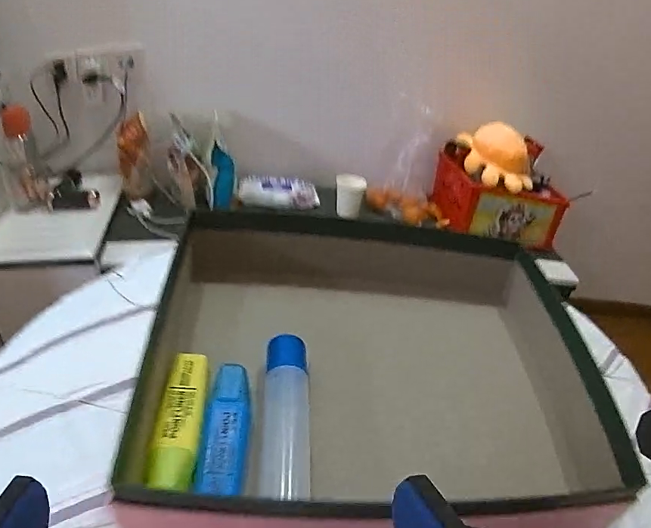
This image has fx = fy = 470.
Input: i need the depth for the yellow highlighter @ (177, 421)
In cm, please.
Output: Looks like 23.3 cm.
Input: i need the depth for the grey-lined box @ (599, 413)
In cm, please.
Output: Looks like 25.2 cm.
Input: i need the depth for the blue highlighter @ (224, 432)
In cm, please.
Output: Looks like 23.1 cm.
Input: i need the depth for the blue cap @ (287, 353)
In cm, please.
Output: Looks like 27.5 cm.
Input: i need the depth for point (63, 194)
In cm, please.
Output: Looks like 95.7 cm.
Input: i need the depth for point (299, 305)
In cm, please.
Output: Looks like 35.2 cm.
